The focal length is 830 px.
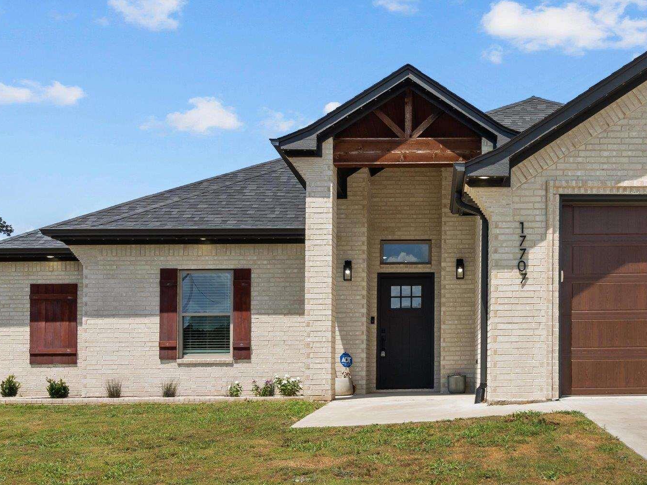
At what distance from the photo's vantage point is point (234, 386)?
55.6ft

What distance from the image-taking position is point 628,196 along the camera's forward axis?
11951 millimetres

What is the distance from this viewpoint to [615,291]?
12.1 metres

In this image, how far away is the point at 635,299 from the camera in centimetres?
1205

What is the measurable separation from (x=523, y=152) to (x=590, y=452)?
500 cm

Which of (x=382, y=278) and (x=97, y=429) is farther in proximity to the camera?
(x=382, y=278)

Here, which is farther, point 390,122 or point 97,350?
point 97,350

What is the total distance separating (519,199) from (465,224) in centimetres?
391

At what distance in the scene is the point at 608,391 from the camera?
12.1 m

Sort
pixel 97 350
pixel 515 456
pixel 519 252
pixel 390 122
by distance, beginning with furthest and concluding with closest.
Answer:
pixel 97 350 > pixel 390 122 > pixel 519 252 > pixel 515 456

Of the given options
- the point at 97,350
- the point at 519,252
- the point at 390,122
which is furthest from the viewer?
the point at 97,350

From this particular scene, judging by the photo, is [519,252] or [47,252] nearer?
[519,252]

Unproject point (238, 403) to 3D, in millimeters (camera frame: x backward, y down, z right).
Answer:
(-15822, 2922, -1490)

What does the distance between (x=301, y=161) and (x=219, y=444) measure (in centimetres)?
577

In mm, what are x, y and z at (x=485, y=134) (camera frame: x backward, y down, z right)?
(-14195, -1889, 2848)

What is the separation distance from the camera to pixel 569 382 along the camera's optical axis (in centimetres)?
1216

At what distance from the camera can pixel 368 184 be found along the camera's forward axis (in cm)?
1632

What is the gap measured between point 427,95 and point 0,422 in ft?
29.0

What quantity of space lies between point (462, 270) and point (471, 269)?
0.64 ft

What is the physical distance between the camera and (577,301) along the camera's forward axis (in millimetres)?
12112

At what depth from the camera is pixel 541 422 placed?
398 inches

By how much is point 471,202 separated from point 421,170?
3343 millimetres

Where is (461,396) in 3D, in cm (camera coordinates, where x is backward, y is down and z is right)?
(-1458, 271, 246)
